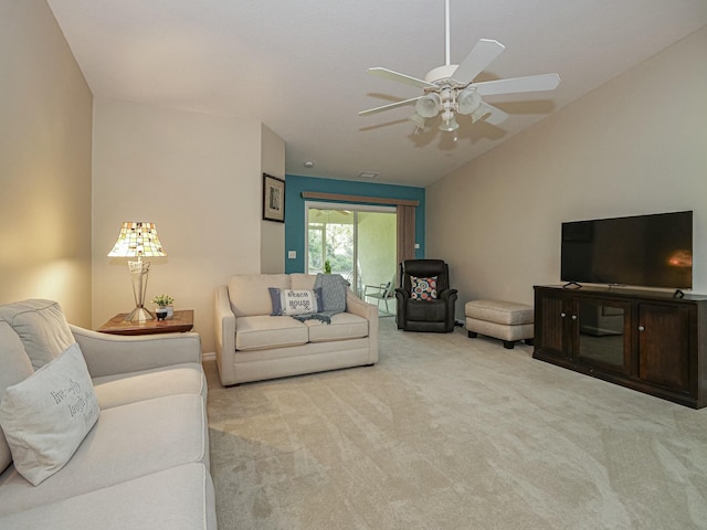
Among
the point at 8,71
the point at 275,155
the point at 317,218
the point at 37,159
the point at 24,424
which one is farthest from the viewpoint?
the point at 317,218

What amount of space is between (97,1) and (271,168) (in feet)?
7.05

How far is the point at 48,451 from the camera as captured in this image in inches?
42.7

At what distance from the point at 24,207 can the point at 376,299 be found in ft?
18.0

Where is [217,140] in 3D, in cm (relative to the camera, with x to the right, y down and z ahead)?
(-145, -132, 380)

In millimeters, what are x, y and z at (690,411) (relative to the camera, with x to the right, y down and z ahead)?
(2399, 1041, 2549)

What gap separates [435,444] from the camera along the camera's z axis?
81.7 inches

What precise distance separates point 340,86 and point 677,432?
3.69 meters

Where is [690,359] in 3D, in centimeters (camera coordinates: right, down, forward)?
(246, 69, 261)

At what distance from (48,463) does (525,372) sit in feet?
11.4

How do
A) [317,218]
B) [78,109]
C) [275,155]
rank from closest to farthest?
[78,109] → [275,155] → [317,218]

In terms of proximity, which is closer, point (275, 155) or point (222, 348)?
point (222, 348)

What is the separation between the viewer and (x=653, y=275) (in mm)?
3018

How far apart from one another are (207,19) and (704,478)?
3.93 meters

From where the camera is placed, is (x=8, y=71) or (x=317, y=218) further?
(x=317, y=218)

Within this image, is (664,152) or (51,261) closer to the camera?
(51,261)

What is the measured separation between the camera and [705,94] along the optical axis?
2.90 metres

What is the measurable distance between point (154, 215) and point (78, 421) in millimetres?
2757

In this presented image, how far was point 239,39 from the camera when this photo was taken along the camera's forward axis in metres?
2.69

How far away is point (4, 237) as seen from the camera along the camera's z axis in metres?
1.75

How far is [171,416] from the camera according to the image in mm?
1420

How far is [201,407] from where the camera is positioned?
1.58 meters

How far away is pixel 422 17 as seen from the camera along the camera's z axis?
2.58 meters
